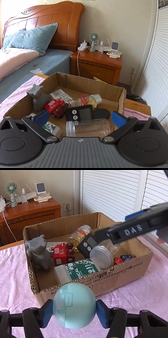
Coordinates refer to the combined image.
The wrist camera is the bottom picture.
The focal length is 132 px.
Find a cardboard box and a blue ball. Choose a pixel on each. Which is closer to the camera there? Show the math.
Cardboard box: pixel (128, 272), depth ≈ 24.7 cm
Blue ball: pixel (74, 305), depth ≈ 12.9 cm
Comparison: 12.9 < 24.7
Answer: blue ball
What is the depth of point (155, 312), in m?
0.24
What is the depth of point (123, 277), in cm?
25.2
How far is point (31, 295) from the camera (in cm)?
27.2
